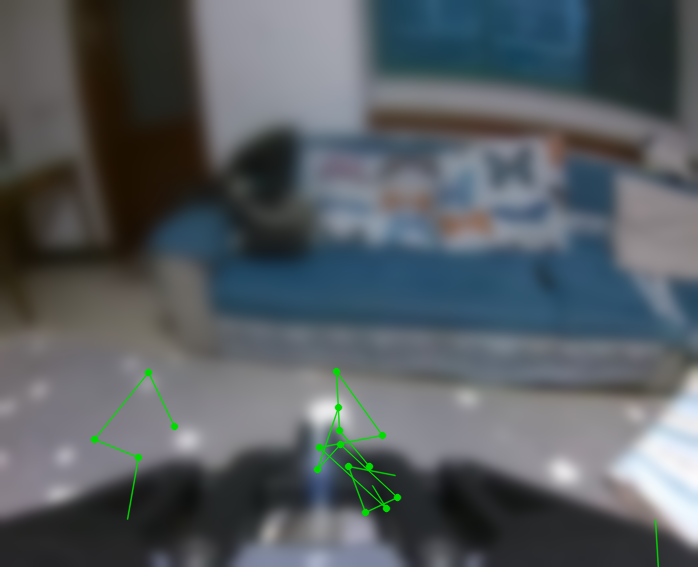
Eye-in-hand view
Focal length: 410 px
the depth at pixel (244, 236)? about 5 feet
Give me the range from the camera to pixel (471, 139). about 6 feet
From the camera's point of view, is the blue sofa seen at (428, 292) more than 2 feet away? yep
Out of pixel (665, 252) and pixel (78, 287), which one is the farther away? pixel (78, 287)
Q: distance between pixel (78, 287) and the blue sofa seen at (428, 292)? about 7 feet
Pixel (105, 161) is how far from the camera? about 7 feet
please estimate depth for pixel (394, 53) about 7 feet
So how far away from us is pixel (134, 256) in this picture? about 8 feet
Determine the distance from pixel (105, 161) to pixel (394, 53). about 6 feet
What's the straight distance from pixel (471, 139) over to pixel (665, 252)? about 3 feet
